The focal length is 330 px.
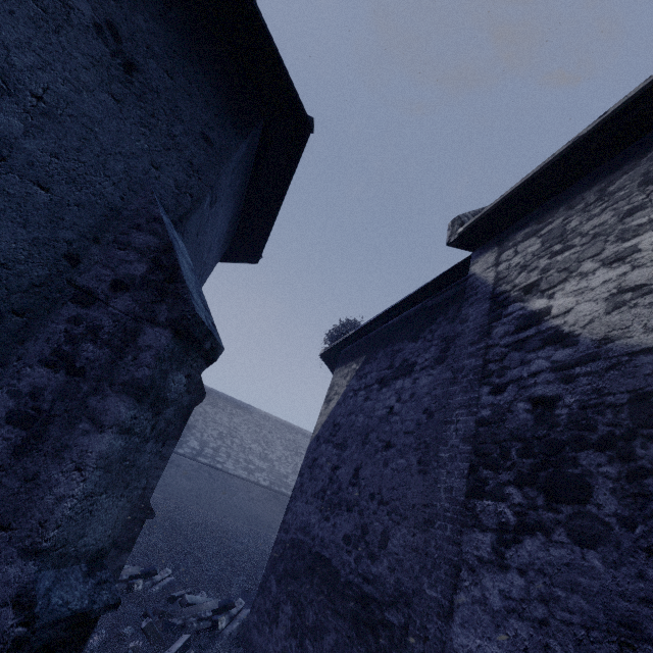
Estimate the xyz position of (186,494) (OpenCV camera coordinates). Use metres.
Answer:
(-10.08, 12.06, 23.45)

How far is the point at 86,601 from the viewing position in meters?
1.92

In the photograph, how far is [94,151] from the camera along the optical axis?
2.78 meters

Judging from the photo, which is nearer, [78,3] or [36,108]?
[36,108]

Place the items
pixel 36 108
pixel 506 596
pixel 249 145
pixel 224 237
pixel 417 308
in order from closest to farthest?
1. pixel 506 596
2. pixel 36 108
3. pixel 249 145
4. pixel 224 237
5. pixel 417 308

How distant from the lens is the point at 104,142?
2.85 meters

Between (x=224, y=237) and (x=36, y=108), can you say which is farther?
(x=224, y=237)

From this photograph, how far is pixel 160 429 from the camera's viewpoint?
256cm

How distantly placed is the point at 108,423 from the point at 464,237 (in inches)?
178

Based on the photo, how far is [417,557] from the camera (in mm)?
3953

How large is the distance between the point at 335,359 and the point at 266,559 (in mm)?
10715

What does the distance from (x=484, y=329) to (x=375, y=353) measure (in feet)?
13.6

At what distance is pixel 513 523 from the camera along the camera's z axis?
2.39 metres

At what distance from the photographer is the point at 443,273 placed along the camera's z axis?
5.40m

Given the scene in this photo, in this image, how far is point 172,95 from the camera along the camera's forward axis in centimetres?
336

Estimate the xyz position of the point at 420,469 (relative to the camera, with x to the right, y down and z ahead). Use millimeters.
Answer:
(1323, 2010, 4578)

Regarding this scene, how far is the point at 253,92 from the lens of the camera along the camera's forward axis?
4.23 m

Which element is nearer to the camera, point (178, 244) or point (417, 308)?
point (178, 244)

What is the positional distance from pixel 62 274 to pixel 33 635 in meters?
2.29

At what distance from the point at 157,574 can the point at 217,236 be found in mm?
7852

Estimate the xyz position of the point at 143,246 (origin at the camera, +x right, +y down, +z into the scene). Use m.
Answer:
(-1.57, -0.69, 2.81)

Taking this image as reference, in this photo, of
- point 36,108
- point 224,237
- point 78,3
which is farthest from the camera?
point 224,237

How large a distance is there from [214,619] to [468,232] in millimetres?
8555
